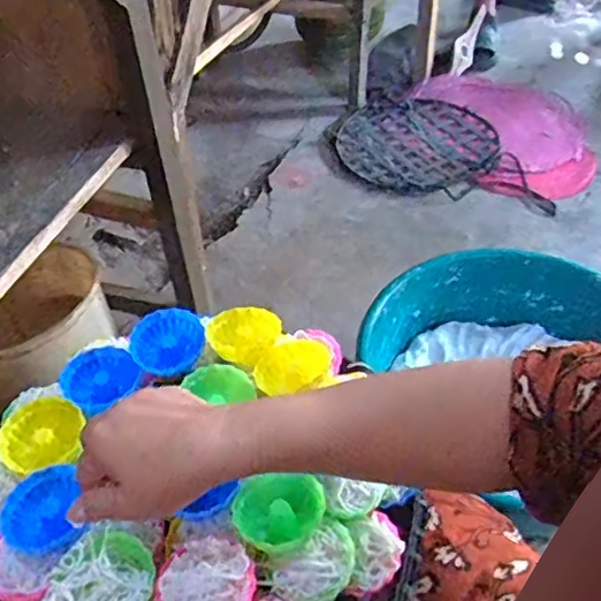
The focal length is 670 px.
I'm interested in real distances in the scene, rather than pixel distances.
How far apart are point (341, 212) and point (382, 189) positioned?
0.109 metres

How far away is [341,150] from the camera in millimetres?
1521

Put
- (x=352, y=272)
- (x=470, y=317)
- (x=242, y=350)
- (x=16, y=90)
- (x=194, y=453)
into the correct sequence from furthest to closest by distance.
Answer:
(x=352, y=272)
(x=470, y=317)
(x=16, y=90)
(x=242, y=350)
(x=194, y=453)

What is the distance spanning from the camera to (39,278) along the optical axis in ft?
3.248

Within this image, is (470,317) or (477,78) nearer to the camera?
(470,317)

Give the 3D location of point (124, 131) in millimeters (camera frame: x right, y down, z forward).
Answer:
(-208, -200, 780)

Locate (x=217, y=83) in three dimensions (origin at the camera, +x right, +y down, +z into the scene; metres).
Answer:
(-0.221, -0.576, 1.742)

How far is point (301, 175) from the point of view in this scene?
1482mm

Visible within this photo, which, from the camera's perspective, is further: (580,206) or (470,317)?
(580,206)

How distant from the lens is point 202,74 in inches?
67.96

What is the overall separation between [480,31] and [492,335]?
1.077m

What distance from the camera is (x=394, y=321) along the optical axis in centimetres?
101.6

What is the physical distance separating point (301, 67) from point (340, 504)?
1423 mm

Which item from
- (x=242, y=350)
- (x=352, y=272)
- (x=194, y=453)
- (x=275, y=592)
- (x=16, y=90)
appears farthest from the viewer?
(x=352, y=272)

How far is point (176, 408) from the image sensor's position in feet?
1.353

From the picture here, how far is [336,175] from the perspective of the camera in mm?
1462

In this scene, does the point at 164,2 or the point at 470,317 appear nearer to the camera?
the point at 164,2

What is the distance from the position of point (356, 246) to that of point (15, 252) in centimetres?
77.8

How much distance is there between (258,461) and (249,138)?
1267 mm

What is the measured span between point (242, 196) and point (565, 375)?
120.8 cm

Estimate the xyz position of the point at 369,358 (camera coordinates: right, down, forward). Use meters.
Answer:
(0.104, 0.088, 1.026)

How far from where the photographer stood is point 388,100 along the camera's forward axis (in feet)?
5.242

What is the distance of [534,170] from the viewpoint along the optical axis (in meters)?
1.442
